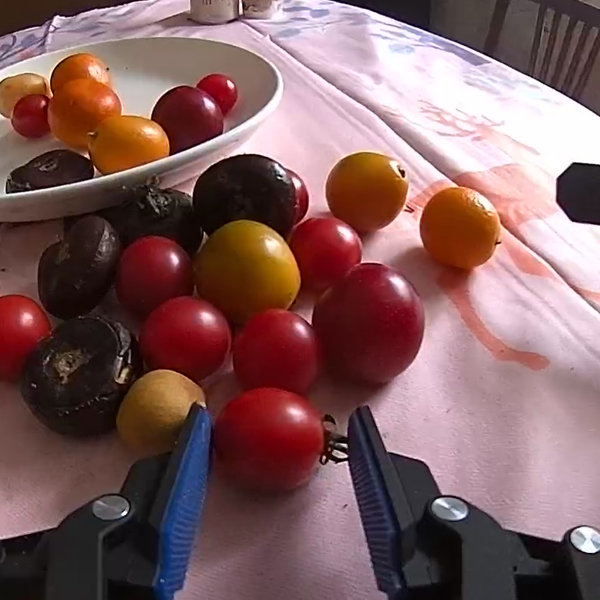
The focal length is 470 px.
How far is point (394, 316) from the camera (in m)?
0.144
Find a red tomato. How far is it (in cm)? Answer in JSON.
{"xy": [8, 325], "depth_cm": 14.4}
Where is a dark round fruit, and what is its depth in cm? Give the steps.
Location: (248, 184)
Edge pixels: (194, 192), (295, 197)
Size in pixels = sqrt((295 - 194)**2 + (197 - 192)**2) = 101 px
Real size ~ 4.1 cm
Depth = focal length * real size / size in pixels = 470 * 4.1 / 101 = 19.1 cm
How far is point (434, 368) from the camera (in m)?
0.160
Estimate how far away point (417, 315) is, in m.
0.148
